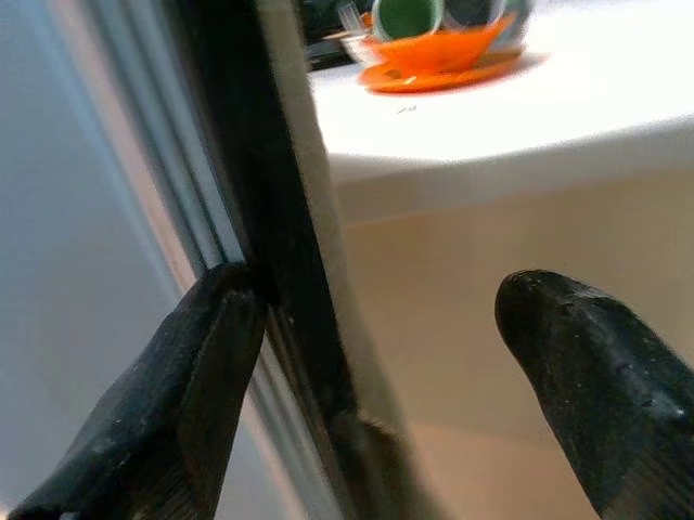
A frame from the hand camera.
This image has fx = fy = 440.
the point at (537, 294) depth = 85 mm
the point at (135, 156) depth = 82 mm
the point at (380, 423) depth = 115 mm
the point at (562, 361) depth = 77 mm
